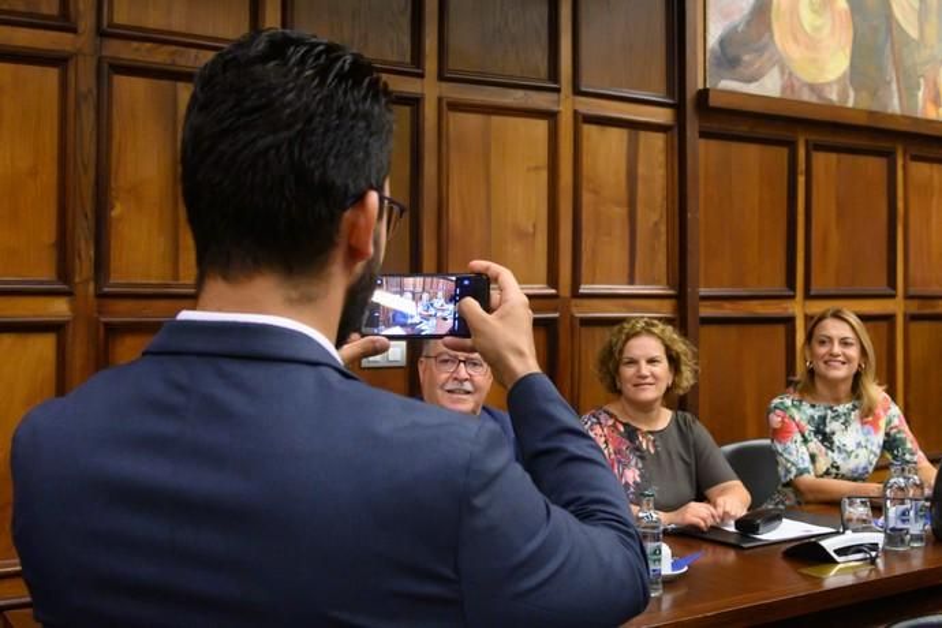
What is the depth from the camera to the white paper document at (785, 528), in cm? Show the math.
Edge pixels: (721, 526), (837, 531)
Real size across the line of sight ≈ 32.6 cm
Size in pixels = √((837 − 721)² + (531 − 526)²) = 116 px
Focal length ≈ 1030 px
Depth = focal length × real size / size in pixels = 1030 × 32.6 / 116 = 289.5 cm
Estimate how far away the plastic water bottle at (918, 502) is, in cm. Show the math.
Edge pixels: (914, 466), (917, 547)
Real size across the line of sight ≈ 22.2 cm
Size in pixels = √((917 − 914)² + (547 − 466)²) = 81 px
Depth = focal length × real size / size in pixels = 1030 × 22.2 / 81 = 282.3 cm
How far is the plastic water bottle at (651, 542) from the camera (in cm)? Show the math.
Edge pixels: (643, 490), (662, 593)
Real size across the line of sight ≈ 23.5 cm
Size in pixels = √((662 − 643)² + (593 − 490)²) = 105 px
Depth = focal length × real size / size in pixels = 1030 × 23.5 / 105 = 230.5 cm
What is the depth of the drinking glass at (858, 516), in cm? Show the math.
Edge pixels: (840, 514), (873, 514)
Real size across the line of sight ≈ 9.0 cm
Size in pixels = 873 − 840 = 33 px
Depth = focal length × real size / size in pixels = 1030 × 9.0 / 33 = 280.9 cm
